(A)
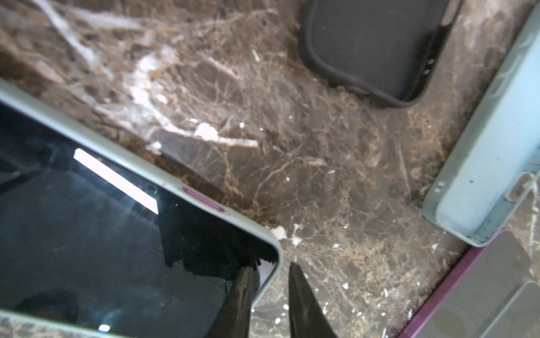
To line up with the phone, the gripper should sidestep left.
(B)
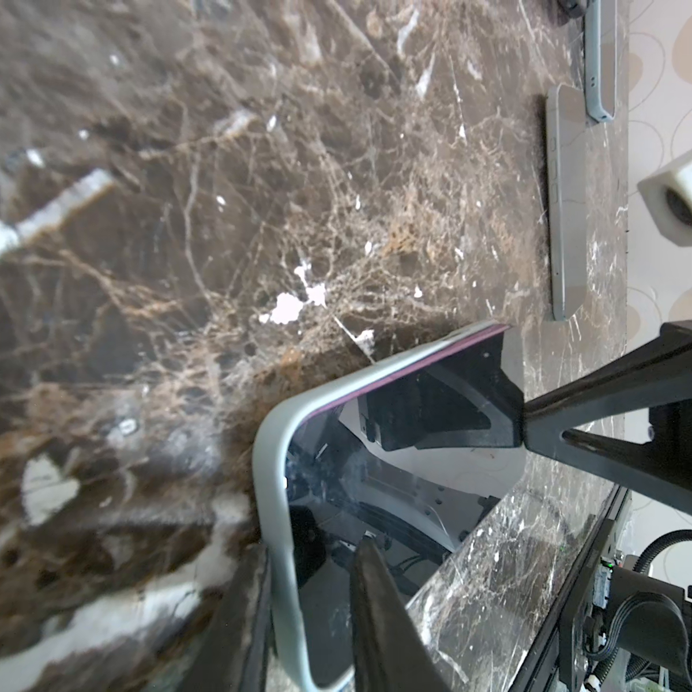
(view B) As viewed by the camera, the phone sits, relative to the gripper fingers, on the right.
